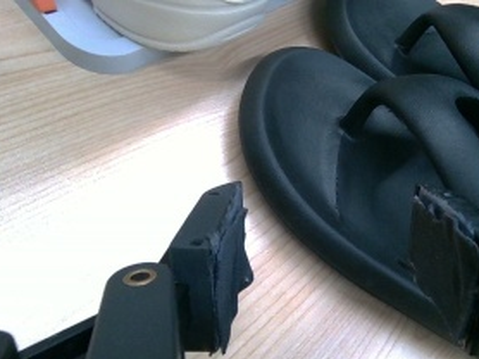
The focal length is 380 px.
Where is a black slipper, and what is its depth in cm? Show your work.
Location: (340, 161)
Endpoints: (351, 280), (477, 92)
Size in the image = √((477 - 351)² + (280 - 92)²) = 226 px
True size ≈ 11.2 cm
Depth = focal length × true size / size in the image = 380 × 11.2 / 226 = 18.8 cm
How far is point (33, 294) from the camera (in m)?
0.131
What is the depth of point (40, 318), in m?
0.129
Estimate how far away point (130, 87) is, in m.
0.175
